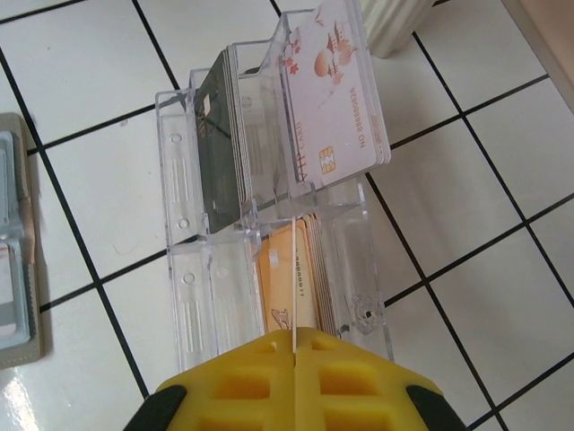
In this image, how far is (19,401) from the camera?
0.674 feet

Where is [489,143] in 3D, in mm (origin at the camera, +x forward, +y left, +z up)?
(286, -165, 62)

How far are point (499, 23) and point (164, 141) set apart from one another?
0.307m

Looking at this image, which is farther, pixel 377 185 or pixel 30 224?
pixel 377 185

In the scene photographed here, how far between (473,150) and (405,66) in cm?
8.8

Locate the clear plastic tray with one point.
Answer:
(183, 179)

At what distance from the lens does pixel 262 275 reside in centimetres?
18.2

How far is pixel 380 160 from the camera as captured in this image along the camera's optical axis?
0.143 m

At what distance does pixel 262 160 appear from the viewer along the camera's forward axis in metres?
0.179

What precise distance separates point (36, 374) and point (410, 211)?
0.267 meters

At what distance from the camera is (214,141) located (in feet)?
0.643

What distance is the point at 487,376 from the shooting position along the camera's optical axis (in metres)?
0.248

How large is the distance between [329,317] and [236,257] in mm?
109

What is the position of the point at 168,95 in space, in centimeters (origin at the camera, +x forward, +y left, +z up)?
(25.5, 8.6, 8.9)

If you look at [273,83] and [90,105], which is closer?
[273,83]

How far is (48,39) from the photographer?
25.1cm

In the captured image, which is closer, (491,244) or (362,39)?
(362,39)

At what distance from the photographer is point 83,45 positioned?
0.833ft
